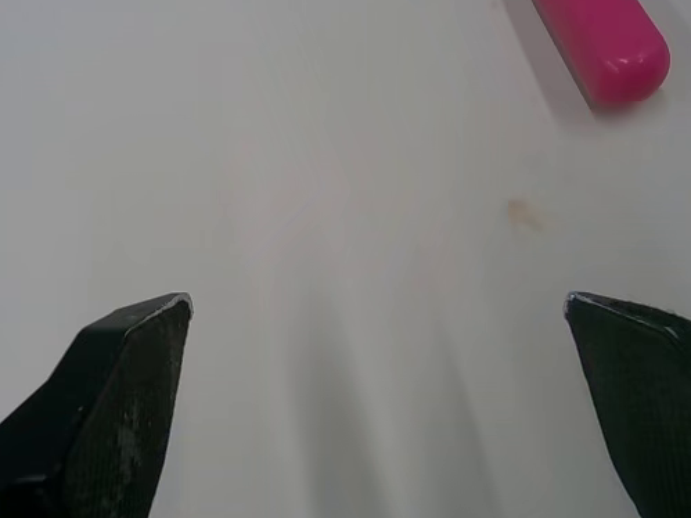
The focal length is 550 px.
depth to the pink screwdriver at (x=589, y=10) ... 16 cm
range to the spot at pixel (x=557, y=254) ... 16 cm
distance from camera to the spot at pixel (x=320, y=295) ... 17 cm
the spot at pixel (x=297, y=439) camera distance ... 16 cm
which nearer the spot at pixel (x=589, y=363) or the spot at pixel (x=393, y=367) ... The spot at pixel (x=589, y=363)
